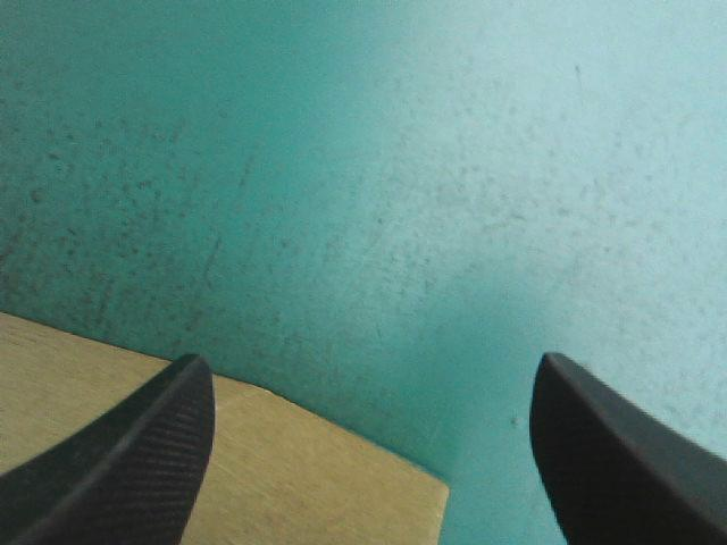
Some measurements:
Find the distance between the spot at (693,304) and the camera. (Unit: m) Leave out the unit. 0.249
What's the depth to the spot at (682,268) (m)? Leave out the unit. 0.251
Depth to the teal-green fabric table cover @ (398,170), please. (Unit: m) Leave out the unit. 0.282
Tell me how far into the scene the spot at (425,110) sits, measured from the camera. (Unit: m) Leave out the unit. 0.281
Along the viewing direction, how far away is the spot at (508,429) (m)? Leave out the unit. 0.262
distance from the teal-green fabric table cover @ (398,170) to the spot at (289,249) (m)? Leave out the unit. 0.069
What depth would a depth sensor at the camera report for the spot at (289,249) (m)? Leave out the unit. 0.292
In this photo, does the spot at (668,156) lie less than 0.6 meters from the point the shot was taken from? yes
